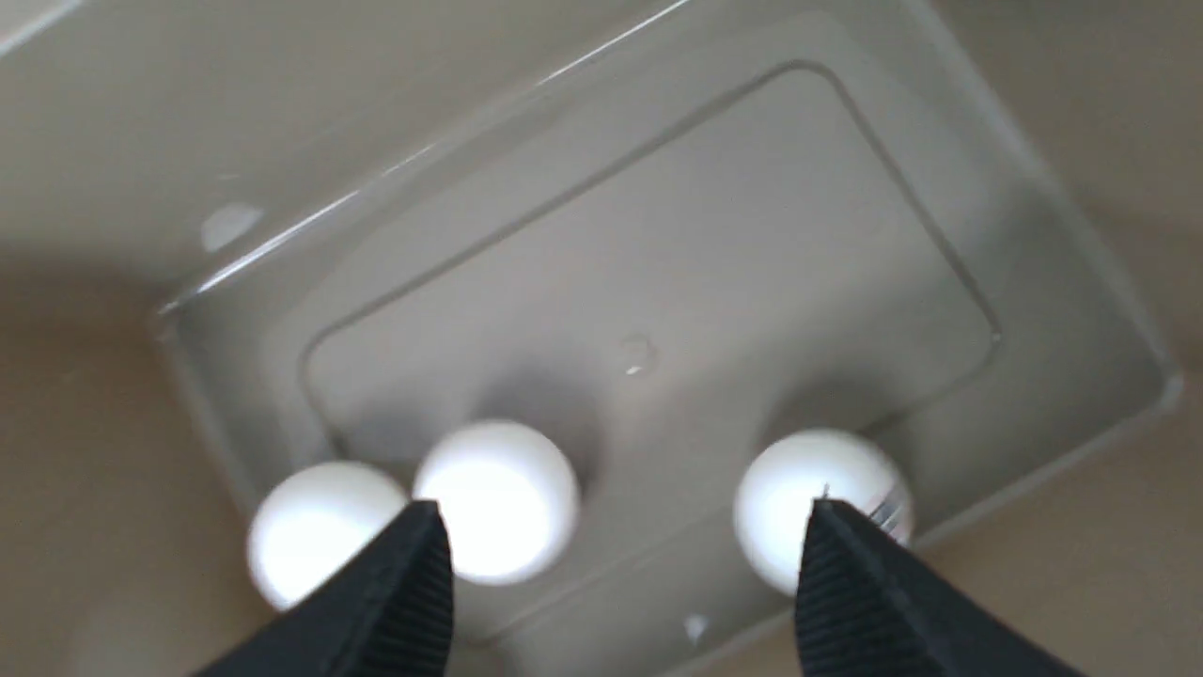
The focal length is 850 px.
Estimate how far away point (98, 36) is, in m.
0.165
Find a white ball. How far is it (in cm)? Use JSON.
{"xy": [499, 480], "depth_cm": 20.3}
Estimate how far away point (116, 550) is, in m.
0.195
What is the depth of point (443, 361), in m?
0.243
